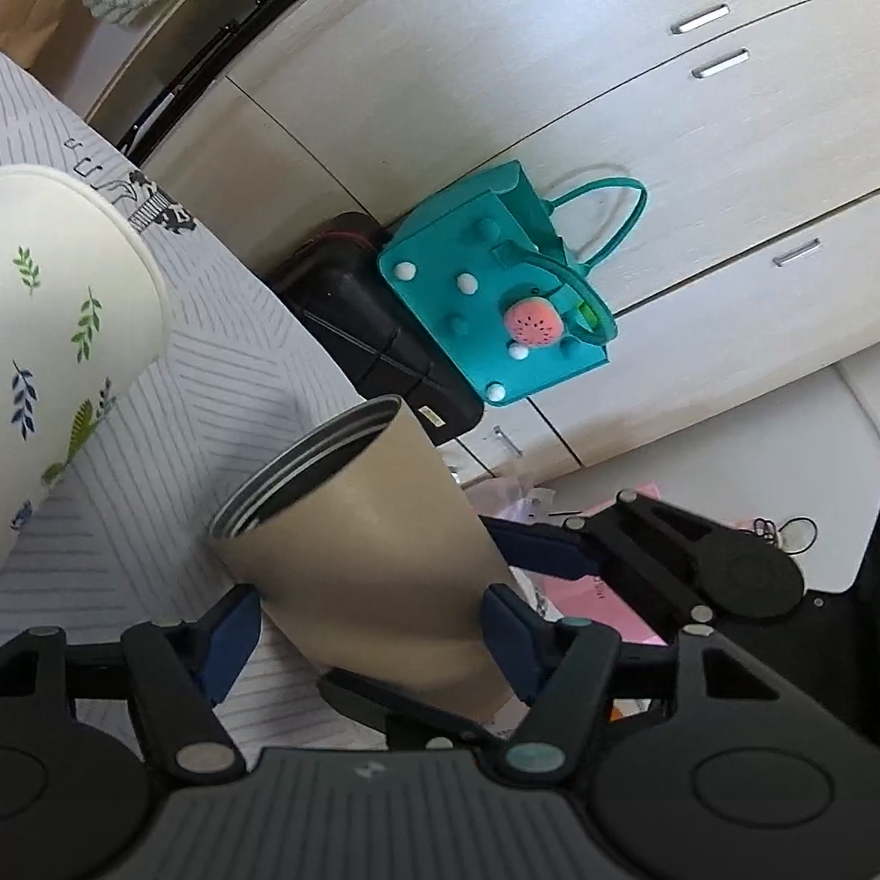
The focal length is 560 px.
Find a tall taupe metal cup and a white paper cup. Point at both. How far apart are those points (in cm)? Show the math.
Tall taupe metal cup: at (369, 558), depth ≈ 14.3 cm
White paper cup: at (31, 311), depth ≈ 9.5 cm
Gap across the image ≈ 8.7 cm
Depth gap = 14.3 − 9.5 = 4.8 cm
Distance = √(gap across the image² + depth gap²) = √(8.7² + 4.8²) = 9.9 cm
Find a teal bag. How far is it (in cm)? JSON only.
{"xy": [474, 259], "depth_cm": 65.0}
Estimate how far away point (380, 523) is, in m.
0.143
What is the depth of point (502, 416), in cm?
111.7
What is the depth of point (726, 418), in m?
1.023
